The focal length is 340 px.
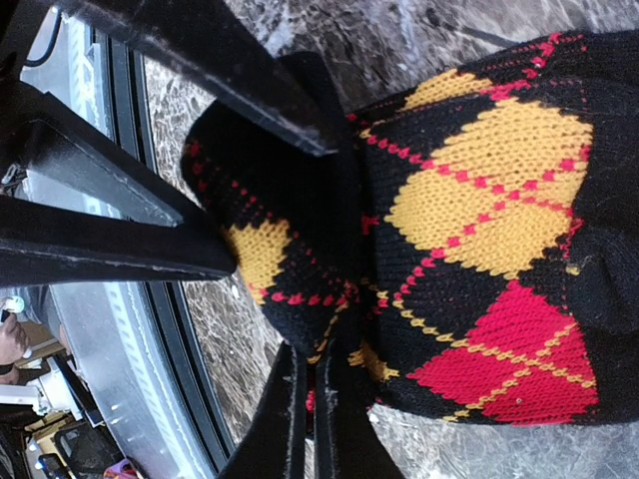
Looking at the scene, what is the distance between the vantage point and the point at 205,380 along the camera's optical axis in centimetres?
17.4

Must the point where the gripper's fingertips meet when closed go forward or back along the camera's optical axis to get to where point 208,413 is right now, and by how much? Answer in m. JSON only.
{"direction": "forward", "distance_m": 0.107}

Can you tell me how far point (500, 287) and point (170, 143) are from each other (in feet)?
0.45

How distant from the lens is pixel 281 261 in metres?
0.07

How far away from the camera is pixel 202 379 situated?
0.18 metres

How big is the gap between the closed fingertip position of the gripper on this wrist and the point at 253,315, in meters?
0.06

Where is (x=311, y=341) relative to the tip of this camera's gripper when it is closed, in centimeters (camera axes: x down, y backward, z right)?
(-0.7, 0.6, -0.1)

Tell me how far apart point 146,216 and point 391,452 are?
110mm

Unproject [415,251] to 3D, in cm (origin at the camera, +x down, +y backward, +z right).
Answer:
(0.2, -7.0, 2.3)

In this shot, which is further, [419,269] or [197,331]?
[197,331]

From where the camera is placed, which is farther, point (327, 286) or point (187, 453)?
point (187, 453)

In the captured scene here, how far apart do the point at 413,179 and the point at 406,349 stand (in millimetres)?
41

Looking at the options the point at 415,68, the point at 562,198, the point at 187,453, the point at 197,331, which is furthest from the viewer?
the point at 187,453

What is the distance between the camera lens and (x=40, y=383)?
655mm

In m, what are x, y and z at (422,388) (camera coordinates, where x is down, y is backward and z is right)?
(0.038, -0.078, 0.029)

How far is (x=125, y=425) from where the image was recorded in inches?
14.82

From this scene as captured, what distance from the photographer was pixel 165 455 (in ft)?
0.95

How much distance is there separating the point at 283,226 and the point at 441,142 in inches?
1.40

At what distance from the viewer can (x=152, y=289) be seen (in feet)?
0.60

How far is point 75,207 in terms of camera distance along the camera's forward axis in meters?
0.24

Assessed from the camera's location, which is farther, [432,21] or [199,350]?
[199,350]

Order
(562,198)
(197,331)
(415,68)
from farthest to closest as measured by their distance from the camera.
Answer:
1. (197,331)
2. (415,68)
3. (562,198)

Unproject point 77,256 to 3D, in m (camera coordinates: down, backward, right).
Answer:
(0.003, -0.047, -0.038)

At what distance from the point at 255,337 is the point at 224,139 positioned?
90mm

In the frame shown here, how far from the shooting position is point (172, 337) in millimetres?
184

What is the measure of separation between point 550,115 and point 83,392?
2.780 feet

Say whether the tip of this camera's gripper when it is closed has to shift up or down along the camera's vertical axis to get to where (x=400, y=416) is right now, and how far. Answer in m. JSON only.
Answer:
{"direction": "down", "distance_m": 0.027}
